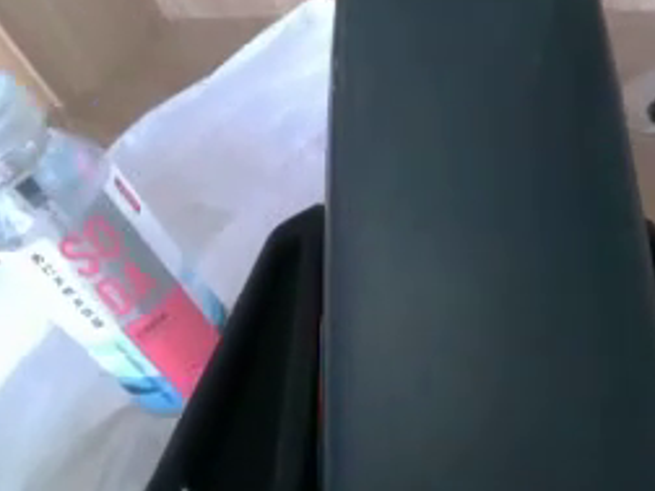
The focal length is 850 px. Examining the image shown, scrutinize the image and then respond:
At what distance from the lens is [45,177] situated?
12.39 inches

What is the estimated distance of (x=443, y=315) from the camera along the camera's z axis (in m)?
0.081

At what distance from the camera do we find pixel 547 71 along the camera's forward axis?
0.301ft

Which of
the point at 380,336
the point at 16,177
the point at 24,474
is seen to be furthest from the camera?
the point at 24,474

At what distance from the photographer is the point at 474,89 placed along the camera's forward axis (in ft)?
0.298

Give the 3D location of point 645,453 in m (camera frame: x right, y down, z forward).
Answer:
(0.029, 0.019, 0.074)

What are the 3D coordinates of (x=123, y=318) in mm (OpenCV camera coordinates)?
(-80, 30, 342)

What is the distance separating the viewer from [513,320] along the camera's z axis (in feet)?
0.262

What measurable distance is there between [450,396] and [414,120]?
1.18 inches

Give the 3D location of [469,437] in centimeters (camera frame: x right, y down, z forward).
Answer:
(1.3, 1.7, 7.5)

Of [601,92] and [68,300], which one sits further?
[68,300]

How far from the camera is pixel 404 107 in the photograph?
0.091 meters

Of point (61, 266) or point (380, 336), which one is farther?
point (61, 266)

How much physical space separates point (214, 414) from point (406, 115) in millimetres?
37

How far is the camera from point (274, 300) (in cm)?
10.5

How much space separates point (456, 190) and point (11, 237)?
0.871 feet

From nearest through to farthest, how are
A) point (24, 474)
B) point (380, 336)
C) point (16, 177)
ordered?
point (380, 336), point (16, 177), point (24, 474)

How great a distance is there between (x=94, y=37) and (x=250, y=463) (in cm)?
79.9

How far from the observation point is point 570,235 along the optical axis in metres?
0.083

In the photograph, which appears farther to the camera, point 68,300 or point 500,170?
point 68,300

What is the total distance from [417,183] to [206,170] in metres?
0.327

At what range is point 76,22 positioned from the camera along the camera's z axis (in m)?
0.812
